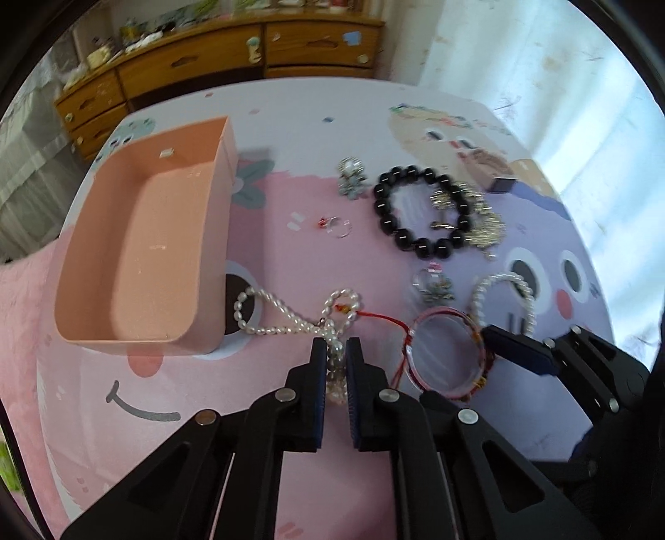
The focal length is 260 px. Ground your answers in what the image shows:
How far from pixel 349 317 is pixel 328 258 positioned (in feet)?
0.145

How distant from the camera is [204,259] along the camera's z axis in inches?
4.83

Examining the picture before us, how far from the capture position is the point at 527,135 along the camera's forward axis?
281mm

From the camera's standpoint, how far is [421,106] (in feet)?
0.942

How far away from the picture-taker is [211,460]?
53 millimetres

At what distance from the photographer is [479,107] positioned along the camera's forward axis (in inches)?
13.00

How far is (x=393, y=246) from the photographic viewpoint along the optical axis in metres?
0.183

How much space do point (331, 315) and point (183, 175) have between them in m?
0.186

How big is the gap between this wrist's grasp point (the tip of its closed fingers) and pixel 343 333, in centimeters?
2.6

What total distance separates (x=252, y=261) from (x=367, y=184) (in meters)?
0.117

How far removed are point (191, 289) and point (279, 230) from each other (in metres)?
0.075

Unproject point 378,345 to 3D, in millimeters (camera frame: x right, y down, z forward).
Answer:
(29, 39, 154)

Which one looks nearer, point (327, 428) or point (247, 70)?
point (327, 428)

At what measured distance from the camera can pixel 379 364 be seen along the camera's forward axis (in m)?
0.149

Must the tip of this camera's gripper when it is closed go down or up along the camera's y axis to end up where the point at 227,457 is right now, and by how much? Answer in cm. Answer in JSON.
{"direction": "down", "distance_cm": 2.0}

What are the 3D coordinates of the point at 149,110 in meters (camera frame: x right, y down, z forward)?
(-0.288, -0.271, 0.257)

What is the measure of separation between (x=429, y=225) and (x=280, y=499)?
0.226 m

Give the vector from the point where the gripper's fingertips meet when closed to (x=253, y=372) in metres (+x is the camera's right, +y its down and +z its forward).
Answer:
(-0.046, 0.019, 0.011)

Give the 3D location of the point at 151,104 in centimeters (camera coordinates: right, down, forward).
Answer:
(-61.1, -60.4, 54.6)

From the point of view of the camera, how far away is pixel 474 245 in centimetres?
19.3

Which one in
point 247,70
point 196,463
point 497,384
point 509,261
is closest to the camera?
point 196,463

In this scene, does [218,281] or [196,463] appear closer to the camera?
[196,463]

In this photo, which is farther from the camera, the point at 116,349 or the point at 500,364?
the point at 500,364

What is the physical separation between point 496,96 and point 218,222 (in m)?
0.523

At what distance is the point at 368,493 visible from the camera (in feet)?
0.379

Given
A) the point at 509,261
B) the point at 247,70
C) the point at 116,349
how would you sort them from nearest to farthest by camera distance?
the point at 116,349 → the point at 509,261 → the point at 247,70

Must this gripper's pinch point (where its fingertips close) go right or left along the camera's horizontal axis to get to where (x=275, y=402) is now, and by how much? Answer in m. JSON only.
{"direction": "left", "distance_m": 0.018}
